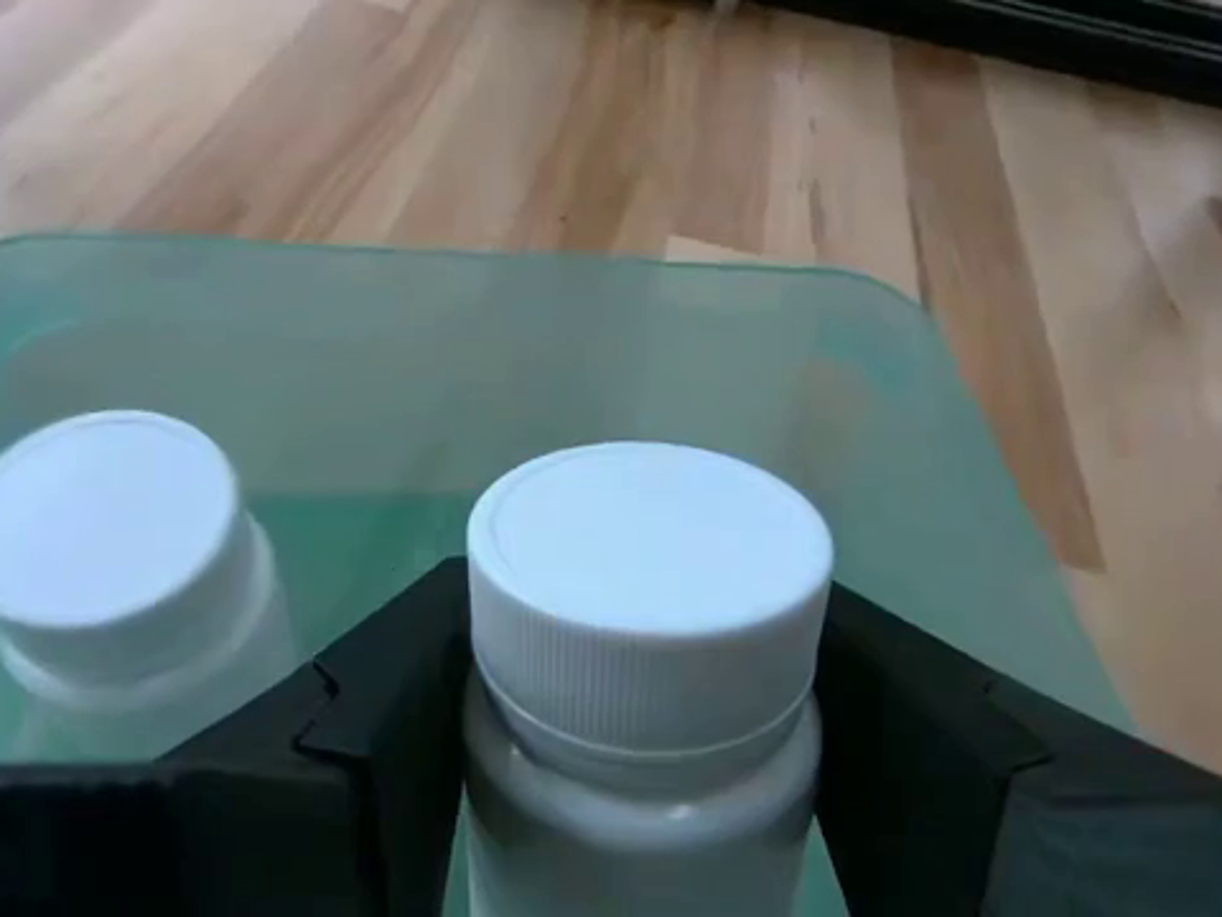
the white cap @ (650, 556) breadth: 1.3 in
depth to the white cap @ (650, 556): 3.0 in
